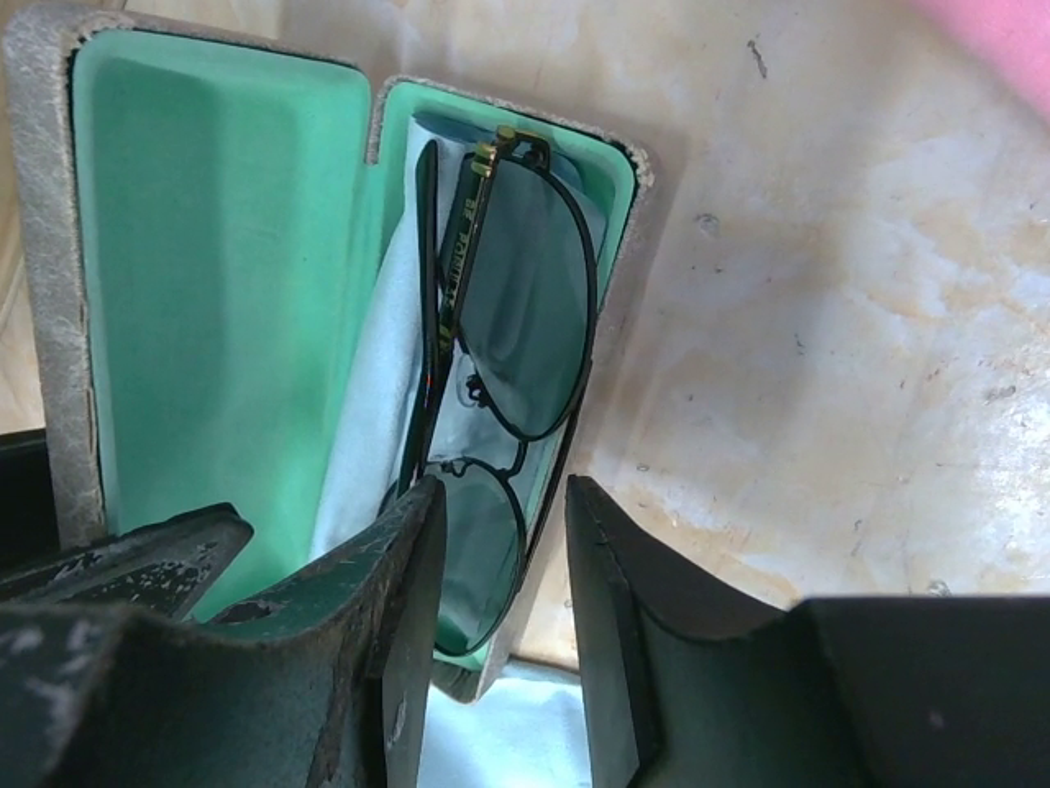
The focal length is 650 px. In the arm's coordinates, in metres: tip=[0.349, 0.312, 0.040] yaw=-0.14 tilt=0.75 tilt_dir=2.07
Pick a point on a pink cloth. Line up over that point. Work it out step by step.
Pink cloth: pixel (1008, 32)
Spot straight below the gripper: (529, 471)
Gap right in the image ≈ 0.080 m
Gap up in the image ≈ 0.086 m
Image right, in the arm's axes = (cos(yaw), sin(yaw)) = (cos(-0.14), sin(-0.14)) = (0.990, -0.140)
Image up, in the arm's axes = (-sin(yaw), cos(yaw)) = (0.140, 0.990)
Move = gap right × image right + gap up × image up = 0.080 × (0.990, -0.140) + 0.086 × (0.140, 0.990) = (0.091, 0.074) m
Goal = tip + move = (0.349, 0.312) + (0.091, 0.074) = (0.440, 0.386) m
Distance to move = √(0.091² + 0.074²) = 0.117 m
Already lined up (within 0.02 m)? 0.117 ≥ 0.02, so no
